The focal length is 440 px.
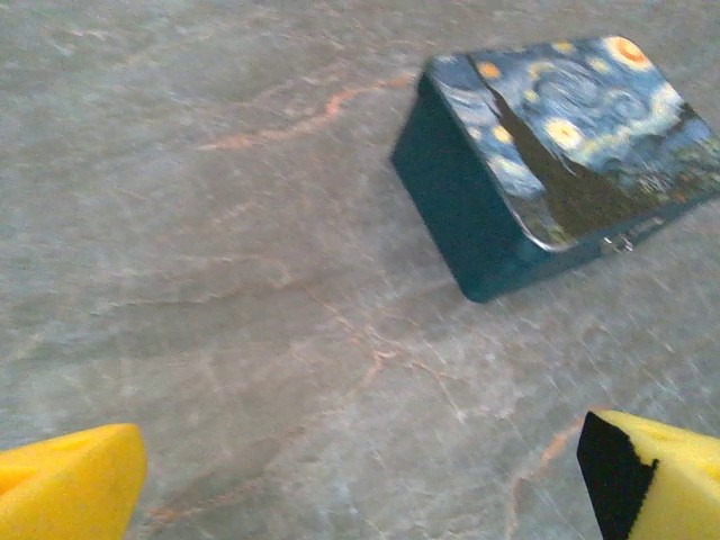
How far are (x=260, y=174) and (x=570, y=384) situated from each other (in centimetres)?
22.6

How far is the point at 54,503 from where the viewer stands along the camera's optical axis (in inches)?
2.72

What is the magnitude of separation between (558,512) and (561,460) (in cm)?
2.6

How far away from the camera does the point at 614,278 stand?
0.992 ft

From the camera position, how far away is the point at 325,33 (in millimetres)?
348

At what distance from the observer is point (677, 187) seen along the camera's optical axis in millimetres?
243

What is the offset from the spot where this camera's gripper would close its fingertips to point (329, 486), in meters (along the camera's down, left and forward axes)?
(0.066, 0.013, 0.113)

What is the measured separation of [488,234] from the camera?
0.750 ft

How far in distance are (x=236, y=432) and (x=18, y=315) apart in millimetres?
119

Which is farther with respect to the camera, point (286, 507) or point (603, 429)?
point (286, 507)

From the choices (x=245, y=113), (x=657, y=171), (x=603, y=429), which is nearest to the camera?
(x=603, y=429)

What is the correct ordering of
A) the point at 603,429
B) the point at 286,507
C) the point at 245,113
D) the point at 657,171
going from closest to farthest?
1. the point at 603,429
2. the point at 286,507
3. the point at 657,171
4. the point at 245,113

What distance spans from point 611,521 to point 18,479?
0.105 metres

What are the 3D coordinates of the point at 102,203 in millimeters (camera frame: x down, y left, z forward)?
(-38, 140, 244)

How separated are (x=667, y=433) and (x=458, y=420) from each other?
0.163 metres

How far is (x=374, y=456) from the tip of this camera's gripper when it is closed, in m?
0.136

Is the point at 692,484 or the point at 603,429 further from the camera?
the point at 603,429

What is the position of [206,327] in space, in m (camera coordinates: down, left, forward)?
(0.029, 0.076, 0.227)

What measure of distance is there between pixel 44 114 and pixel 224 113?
0.340ft

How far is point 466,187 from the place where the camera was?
235 millimetres

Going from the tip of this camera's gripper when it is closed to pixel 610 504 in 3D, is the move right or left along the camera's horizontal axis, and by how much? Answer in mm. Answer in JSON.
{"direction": "right", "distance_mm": 48}

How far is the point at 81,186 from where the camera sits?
24.6 cm

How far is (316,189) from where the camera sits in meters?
0.280

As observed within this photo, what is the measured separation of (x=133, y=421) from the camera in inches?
7.90

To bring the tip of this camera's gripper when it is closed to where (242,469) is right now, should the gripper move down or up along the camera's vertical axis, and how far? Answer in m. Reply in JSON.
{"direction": "down", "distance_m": 0.056}

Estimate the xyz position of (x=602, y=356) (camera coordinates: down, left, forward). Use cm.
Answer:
(5.3, -15.4, 27.2)

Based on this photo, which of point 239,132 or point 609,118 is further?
point 239,132
